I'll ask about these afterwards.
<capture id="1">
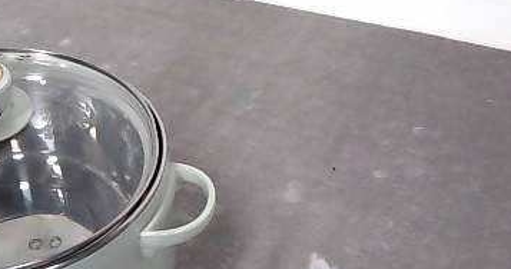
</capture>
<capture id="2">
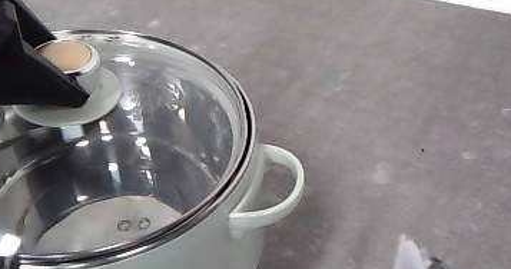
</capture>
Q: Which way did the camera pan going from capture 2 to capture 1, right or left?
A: right
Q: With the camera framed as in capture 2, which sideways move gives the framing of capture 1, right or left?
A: right
